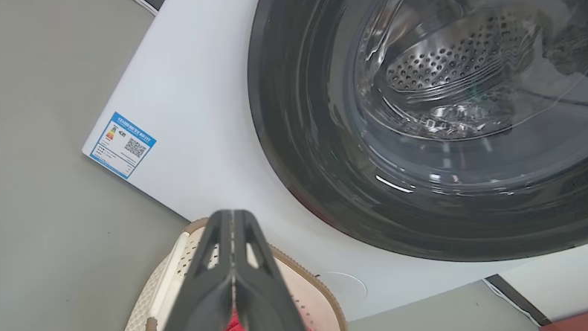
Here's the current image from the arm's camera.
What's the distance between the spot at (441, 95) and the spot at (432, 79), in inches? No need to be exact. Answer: Roughly 1 in.
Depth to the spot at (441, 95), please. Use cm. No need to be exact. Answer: Roughly 45 cm.
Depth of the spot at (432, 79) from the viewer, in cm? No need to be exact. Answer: Roughly 44 cm.
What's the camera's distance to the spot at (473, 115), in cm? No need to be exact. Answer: Roughly 46 cm.
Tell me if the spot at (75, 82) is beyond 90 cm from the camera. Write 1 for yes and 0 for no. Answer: 0
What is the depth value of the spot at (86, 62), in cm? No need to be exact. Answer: Roughly 63 cm.
